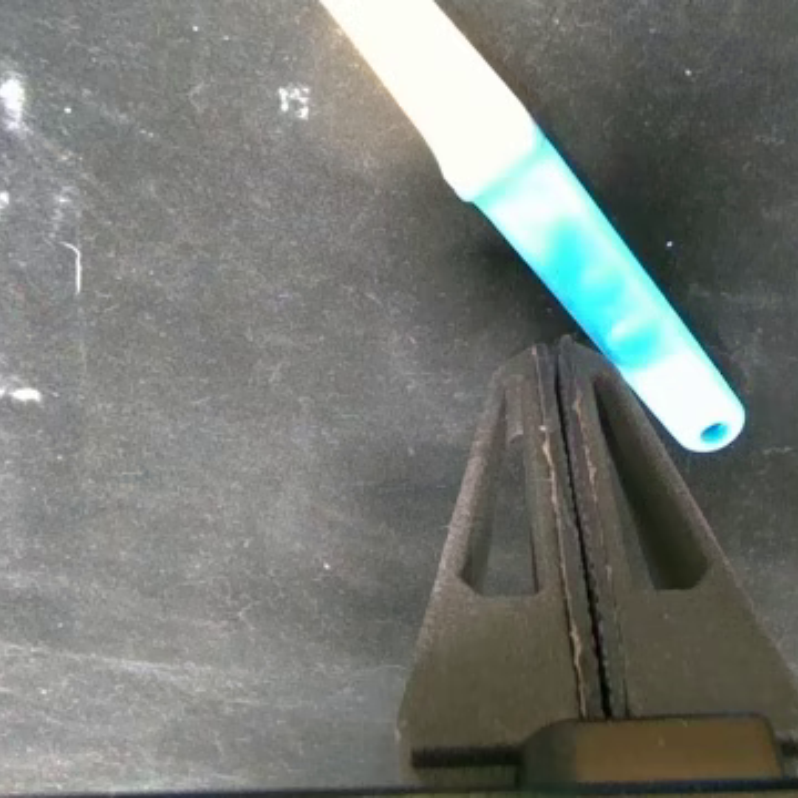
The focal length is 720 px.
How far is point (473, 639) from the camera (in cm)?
8.0
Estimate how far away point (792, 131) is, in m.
0.11
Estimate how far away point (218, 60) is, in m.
0.10
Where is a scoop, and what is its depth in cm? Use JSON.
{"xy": [559, 211], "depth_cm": 11.0}
